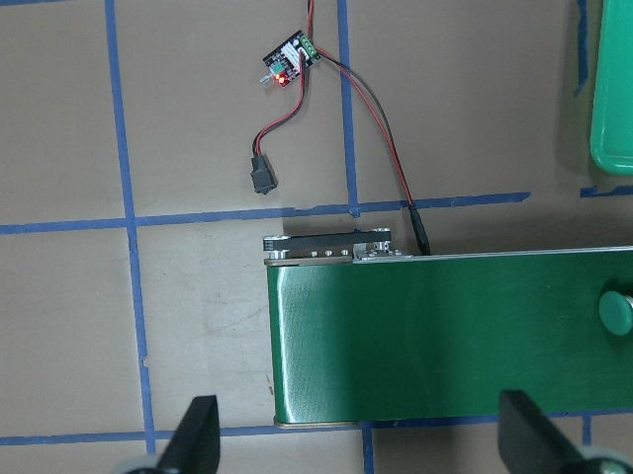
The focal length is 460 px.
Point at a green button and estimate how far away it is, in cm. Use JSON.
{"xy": [616, 306], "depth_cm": 40.5}
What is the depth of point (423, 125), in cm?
47.4
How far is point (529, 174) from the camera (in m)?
0.476
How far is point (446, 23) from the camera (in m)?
0.466
